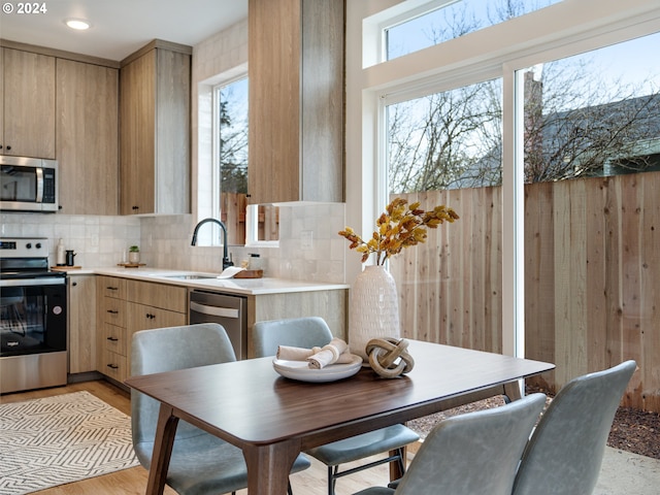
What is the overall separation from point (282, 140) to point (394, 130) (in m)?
0.66

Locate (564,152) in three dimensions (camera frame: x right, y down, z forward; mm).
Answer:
(1013, -412, 2488)

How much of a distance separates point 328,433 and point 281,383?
1.15 ft

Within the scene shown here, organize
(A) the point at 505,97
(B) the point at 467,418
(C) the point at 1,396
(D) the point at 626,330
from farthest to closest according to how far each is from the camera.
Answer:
(C) the point at 1,396, (A) the point at 505,97, (D) the point at 626,330, (B) the point at 467,418

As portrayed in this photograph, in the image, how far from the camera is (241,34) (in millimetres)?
4289

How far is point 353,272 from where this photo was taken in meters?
3.42

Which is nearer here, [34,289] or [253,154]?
[253,154]

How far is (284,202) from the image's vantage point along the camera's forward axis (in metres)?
3.39

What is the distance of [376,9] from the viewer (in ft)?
10.7

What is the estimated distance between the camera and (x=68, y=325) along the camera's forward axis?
4.69 meters

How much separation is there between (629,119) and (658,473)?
1.36 meters

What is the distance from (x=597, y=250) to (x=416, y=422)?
1.38 metres

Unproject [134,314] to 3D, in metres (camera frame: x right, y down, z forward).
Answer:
(-1.43, 0.49, 4.22)

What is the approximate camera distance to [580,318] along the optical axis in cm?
244

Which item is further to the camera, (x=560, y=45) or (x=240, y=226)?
(x=240, y=226)

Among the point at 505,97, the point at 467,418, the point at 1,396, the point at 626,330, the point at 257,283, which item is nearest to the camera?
the point at 467,418

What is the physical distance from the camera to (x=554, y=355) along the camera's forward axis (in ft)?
8.37

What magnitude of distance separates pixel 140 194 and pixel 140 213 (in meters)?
0.17

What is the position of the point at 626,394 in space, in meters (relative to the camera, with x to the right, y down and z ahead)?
(1.17, 0.58, 2.27)

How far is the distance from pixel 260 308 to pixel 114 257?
3.04 metres

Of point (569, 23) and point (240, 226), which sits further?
point (240, 226)

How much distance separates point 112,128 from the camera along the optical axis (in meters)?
5.30

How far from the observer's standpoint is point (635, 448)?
227cm
